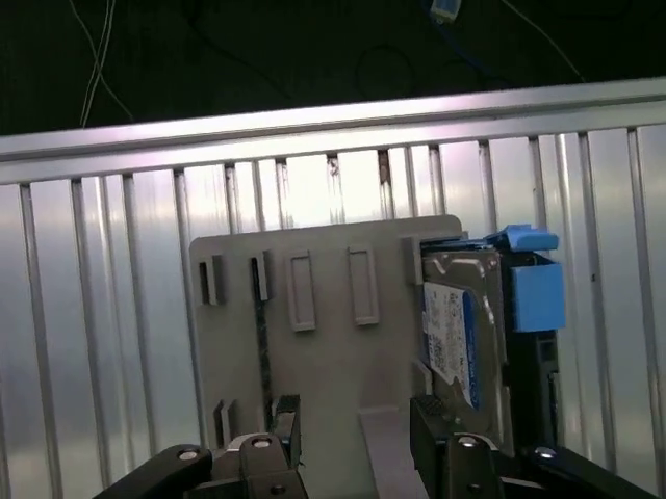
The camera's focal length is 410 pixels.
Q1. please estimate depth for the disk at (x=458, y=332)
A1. Approx. 22.0 centimetres.

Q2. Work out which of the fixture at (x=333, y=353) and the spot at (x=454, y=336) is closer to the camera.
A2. The spot at (x=454, y=336).

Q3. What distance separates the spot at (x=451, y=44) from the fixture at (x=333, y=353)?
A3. Approx. 111.3 centimetres.

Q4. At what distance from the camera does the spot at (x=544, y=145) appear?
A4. Approx. 32.3 centimetres.

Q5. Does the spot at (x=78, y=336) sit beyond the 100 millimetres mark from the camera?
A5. Yes.

